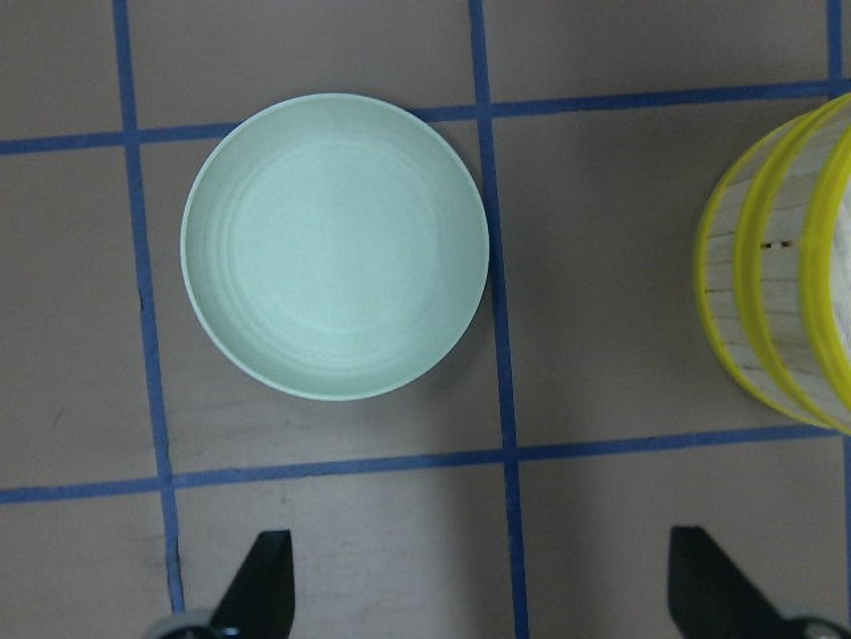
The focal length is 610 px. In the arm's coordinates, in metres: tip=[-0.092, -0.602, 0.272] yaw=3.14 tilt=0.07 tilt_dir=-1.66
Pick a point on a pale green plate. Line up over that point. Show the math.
Pale green plate: at (335, 229)
Where the gripper would land: (445, 388)
Offset right in the picture ≈ -0.074 m
Offset up in the picture ≈ 0.111 m
Picture right, in the arm's axes = (cos(yaw), sin(yaw)) = (cos(3.14), sin(3.14)) = (-1.000, 0.002)
Picture up, in the arm's axes = (-sin(yaw), cos(yaw)) = (-0.002, -1.000)
Move = offset right * picture right + offset up * picture up = -0.074 * (-1.000, 0.002) + 0.111 * (-0.002, -1.000) = (0.074, -0.111) m
New position = tip + move = (-0.092, -0.602) + (0.074, -0.111) = (-0.018, -0.713) m
Length of the move = sqrt(0.074^2 + (-0.111)^2) = 0.133 m
Lined up already (within 0.02 m)? 0.133 >= 0.02, so no
